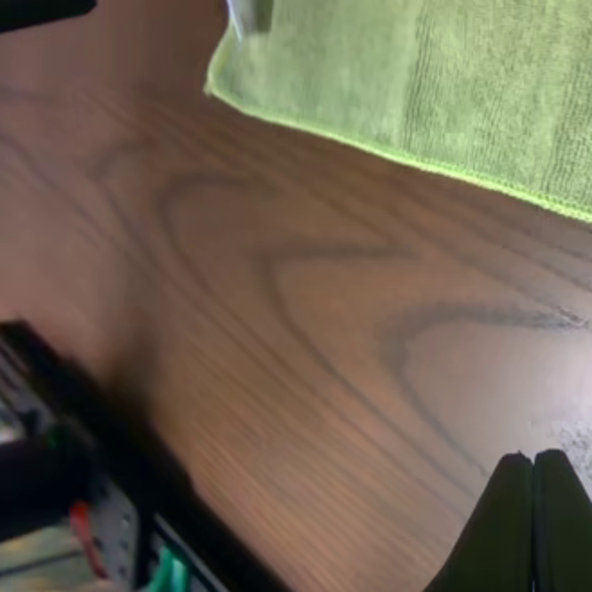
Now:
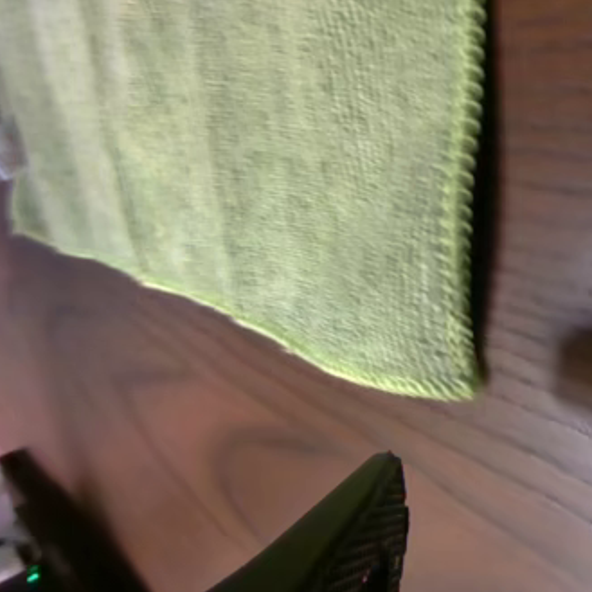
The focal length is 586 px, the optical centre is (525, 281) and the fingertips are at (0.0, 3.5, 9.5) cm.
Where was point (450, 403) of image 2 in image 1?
out of view
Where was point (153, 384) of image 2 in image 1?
[325, 260]
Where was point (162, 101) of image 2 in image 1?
[517, 7]
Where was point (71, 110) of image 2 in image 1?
out of view
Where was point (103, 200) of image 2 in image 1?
[360, 80]
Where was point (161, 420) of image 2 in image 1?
[316, 295]
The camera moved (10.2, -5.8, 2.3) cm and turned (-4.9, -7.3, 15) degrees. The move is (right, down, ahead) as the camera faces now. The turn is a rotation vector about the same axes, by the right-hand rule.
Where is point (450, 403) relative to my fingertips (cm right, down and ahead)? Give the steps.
Match in image 1: out of view, so can't triangulate
Depth by eye ≈ 12.6 cm
Right of the camera = (x - centre x) * depth / focal length = (450 - 525) * 12.6 / 586 = -1.6 cm
Down from the camera = (y - centre y) * depth / focal length = (403 - 281) * 12.6 / 586 = 2.6 cm
Offset = (right, down, depth) - fingertips = (-1.6, 2.6, 12.6) - (0.0, 3.5, 9.5) = (-1.6, -0.9, 3.1) cm
Between the fingers? no
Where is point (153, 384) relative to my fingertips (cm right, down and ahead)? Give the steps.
Match in image 1: (325, 260)
Lens distortion: small
Without the rotation = (325, 260) rotated by (4.9, 7.3, -15) degrees = (399, 253)
Disparity in x = 399 - 153 = 246 px
Pixels from centre = 399 - 525 = -126 px
Depth = (focal length * move right - pixels from centre * move ahead) / disparity = (586 * 10.2 - (-126) * 2.3) / 246 = (5977.2 - (-289.8)) / 246 = 6267 / 246 = 25.5 cm
Right of the camera ≈ -16.4 cm
Down from the camera ≈ 4.5 cm
Offset = (right, down, depth) - fingertips = (-16.4, 4.5, 25.5) - (0.0, 3.5, 9.5) = (-16.4, 1.0, 16.0) cm
Between the fingers? no
